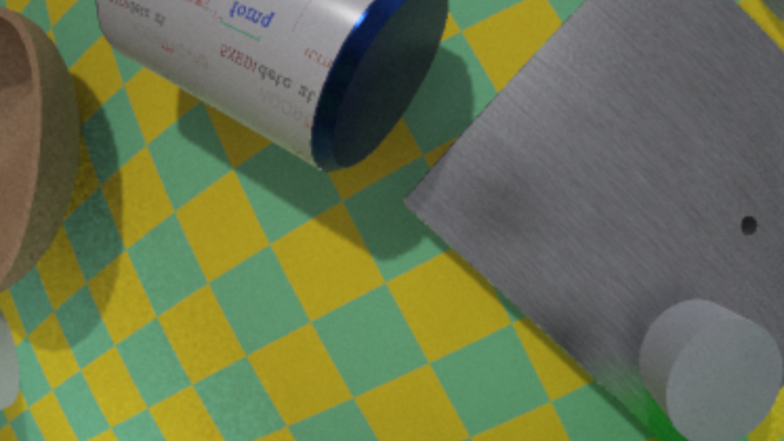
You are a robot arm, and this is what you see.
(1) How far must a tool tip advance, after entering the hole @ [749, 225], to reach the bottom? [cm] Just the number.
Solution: 1.1
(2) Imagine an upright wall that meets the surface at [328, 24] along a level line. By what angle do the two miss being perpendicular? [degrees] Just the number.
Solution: 1
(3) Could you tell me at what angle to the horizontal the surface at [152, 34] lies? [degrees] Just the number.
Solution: 40
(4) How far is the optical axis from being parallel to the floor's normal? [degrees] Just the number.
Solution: 12
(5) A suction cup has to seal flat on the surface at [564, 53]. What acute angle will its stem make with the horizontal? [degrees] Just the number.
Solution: 90
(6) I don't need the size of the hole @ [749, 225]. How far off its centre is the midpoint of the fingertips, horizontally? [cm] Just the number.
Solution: 13.4
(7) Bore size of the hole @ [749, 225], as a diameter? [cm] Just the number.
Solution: 0.7
